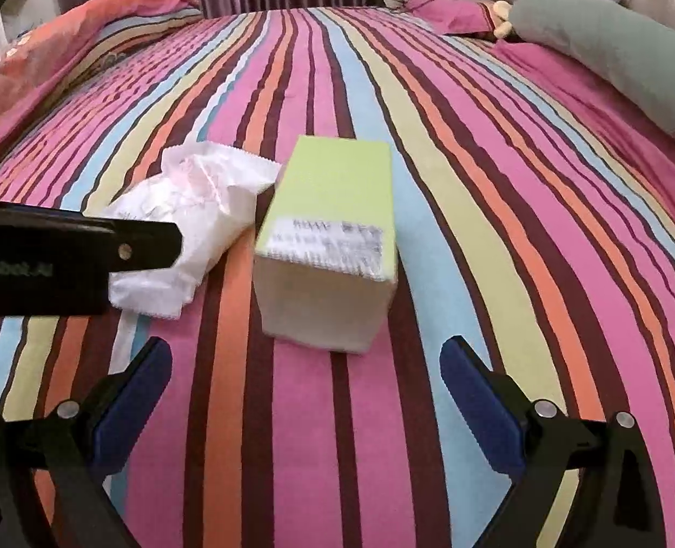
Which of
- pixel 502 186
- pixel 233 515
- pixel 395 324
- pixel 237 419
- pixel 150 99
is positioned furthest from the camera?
pixel 150 99

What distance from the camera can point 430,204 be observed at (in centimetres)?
21.2

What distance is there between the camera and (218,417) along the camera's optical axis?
0.13 meters

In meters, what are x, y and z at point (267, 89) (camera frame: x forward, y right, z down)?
(0.337, -0.079, -0.213)

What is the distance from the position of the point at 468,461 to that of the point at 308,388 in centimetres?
7.8

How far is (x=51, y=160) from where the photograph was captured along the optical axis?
269mm

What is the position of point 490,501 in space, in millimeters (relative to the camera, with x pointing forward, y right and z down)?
(104, 66, 96)

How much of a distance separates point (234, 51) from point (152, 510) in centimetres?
64.7

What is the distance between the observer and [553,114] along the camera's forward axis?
0.34m

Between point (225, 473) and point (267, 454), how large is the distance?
0.064 feet

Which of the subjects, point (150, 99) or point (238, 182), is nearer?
point (238, 182)

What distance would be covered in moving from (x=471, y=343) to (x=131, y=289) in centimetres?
17.3

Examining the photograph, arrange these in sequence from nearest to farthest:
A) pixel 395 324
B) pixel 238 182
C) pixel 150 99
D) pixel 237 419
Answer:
pixel 237 419
pixel 395 324
pixel 238 182
pixel 150 99

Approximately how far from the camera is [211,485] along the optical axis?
109mm

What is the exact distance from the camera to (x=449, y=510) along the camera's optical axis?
0.341ft

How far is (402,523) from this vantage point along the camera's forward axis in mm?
102

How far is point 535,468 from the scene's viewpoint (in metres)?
0.05

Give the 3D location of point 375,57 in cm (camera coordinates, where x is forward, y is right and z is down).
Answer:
(43.5, 6.7, -33.5)

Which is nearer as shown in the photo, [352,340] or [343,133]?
[352,340]

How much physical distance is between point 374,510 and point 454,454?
40mm

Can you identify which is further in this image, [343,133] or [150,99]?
[150,99]

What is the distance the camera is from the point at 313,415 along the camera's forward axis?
0.13 m

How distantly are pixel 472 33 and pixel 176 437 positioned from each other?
35.46 inches
